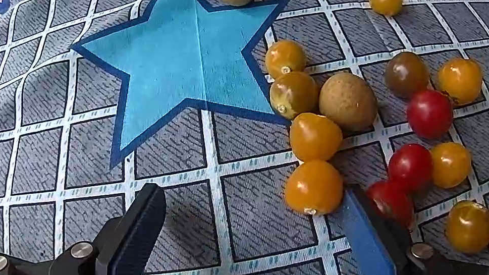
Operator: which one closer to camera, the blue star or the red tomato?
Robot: The red tomato
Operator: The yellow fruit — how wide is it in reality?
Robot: Approximately 1 inch
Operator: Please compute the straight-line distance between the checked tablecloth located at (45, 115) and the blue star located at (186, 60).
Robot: Approximately 4 inches
